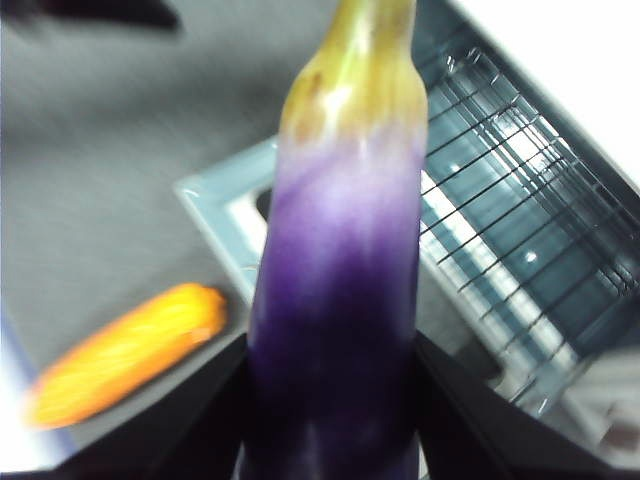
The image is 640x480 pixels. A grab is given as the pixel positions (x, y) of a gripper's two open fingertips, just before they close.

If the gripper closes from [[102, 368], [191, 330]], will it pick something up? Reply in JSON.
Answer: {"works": false, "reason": "too_narrow"}

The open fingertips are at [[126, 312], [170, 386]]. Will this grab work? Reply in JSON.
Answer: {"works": true}

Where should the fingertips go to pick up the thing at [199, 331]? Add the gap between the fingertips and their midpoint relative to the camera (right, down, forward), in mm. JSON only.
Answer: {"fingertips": [[111, 322], [155, 396]], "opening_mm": 63, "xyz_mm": [-138, 85, 320]}

